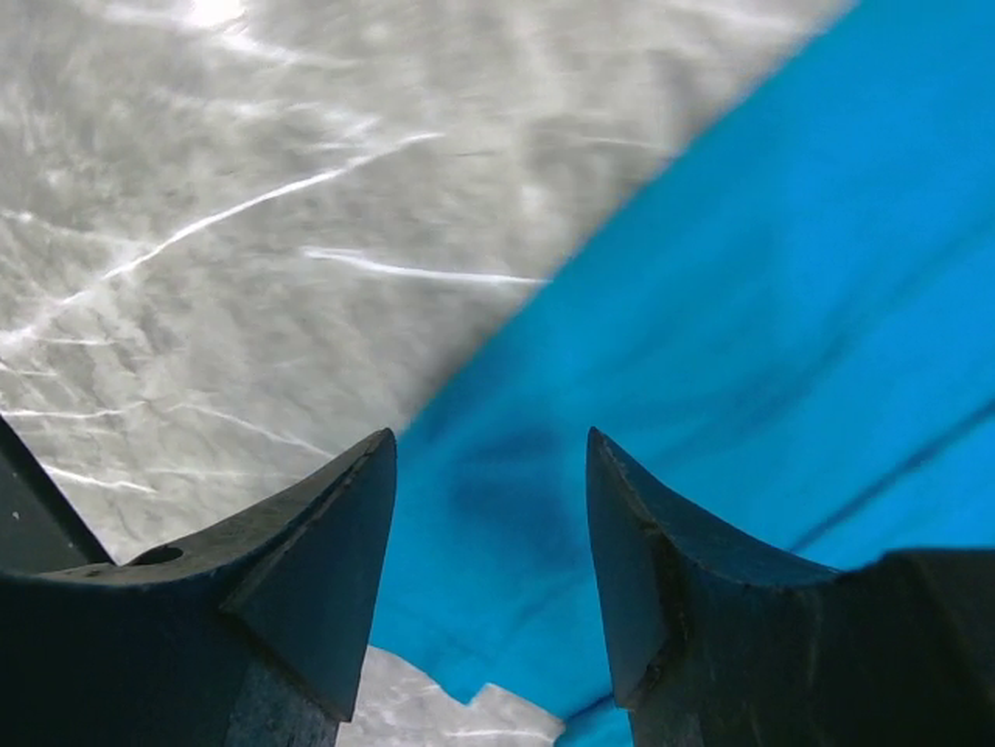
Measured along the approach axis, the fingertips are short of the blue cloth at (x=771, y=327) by 5.5 cm.
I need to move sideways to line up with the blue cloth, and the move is 8.9 cm to the right.
